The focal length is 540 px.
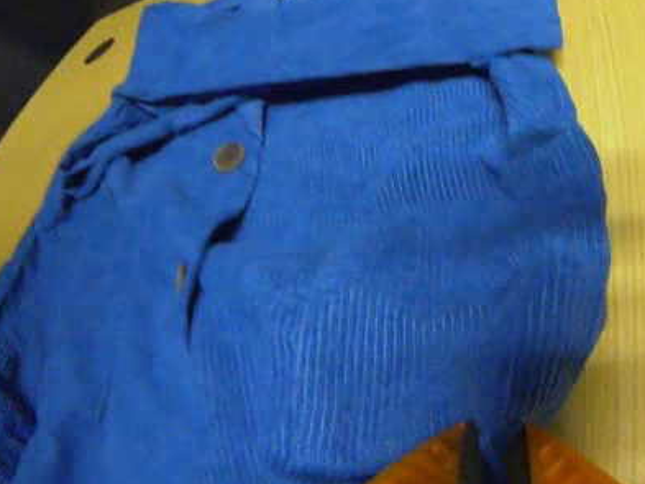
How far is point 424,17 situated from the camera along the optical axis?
318mm

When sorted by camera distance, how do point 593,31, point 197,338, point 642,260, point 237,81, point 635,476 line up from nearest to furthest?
point 635,476, point 642,260, point 197,338, point 593,31, point 237,81

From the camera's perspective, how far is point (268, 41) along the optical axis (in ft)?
1.24

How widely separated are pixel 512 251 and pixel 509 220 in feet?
0.06

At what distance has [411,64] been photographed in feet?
0.92

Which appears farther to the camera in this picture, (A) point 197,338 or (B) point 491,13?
(B) point 491,13

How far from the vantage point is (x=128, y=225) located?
32.3cm

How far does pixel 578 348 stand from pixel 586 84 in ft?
0.58

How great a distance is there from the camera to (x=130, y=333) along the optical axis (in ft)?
0.88

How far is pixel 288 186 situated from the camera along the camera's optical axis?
0.933 ft

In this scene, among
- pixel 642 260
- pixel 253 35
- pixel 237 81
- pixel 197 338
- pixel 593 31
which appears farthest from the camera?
pixel 253 35

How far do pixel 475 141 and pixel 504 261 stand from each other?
3.15 inches

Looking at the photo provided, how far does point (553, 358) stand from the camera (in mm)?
157

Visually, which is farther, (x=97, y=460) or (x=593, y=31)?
(x=593, y=31)

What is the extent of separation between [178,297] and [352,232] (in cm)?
9.3

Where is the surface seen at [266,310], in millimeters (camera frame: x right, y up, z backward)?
(-24, -32, -217)

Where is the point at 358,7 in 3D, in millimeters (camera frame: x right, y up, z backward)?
(17, 199, -361)

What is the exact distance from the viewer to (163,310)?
10.04 inches

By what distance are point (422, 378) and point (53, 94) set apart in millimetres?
706

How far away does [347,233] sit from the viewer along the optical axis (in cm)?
24.5

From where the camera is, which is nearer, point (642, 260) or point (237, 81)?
point (642, 260)

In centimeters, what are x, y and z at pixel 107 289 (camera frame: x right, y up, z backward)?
(-13.3, -3.2, -29.9)

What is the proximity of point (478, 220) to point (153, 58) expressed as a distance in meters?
0.35
